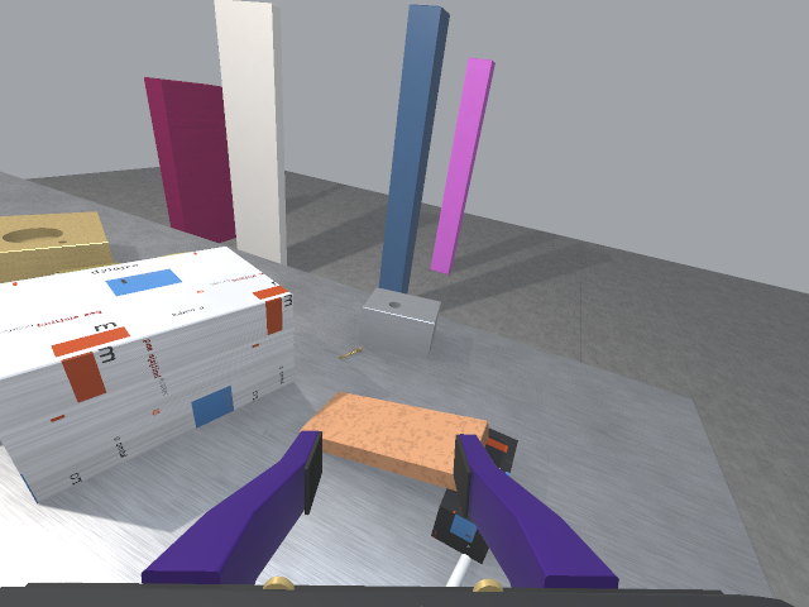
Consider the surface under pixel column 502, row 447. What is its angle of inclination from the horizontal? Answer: 0 degrees
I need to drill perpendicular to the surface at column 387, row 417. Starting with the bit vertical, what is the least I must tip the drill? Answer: 16 degrees
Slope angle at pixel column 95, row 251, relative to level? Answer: 89 degrees
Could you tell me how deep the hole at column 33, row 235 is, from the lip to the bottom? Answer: 0.01 m
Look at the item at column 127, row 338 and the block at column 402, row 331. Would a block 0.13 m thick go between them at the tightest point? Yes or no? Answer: no
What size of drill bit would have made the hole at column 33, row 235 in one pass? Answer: 0.05 m
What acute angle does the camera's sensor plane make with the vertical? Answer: 29 degrees
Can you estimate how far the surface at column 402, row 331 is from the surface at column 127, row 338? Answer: 0.23 m
